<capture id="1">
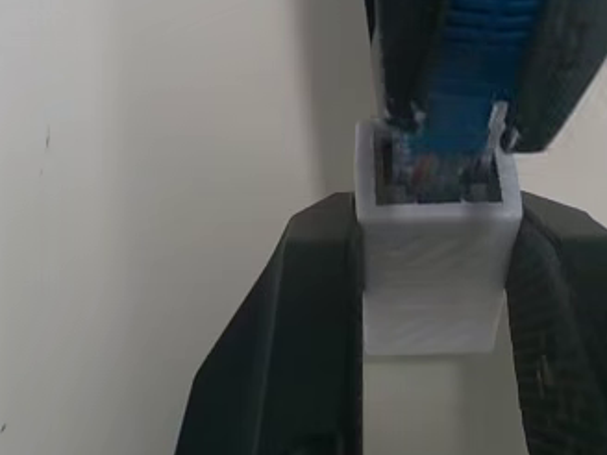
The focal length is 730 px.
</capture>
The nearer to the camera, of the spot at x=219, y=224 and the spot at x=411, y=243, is the spot at x=411, y=243.
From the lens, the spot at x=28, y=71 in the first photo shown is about 14.2cm away.
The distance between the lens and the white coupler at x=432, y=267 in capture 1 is 9.2cm.
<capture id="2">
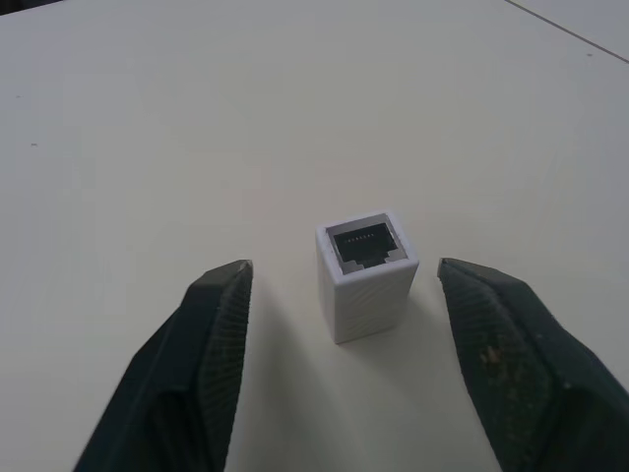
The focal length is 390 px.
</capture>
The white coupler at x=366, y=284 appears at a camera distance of 8.6cm.
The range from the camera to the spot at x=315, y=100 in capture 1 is 13.2cm.
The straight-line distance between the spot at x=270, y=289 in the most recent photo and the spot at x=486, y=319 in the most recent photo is 6.1cm.
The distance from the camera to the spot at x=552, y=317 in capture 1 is 7.3cm.
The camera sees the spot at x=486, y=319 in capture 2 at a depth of 7.4cm.
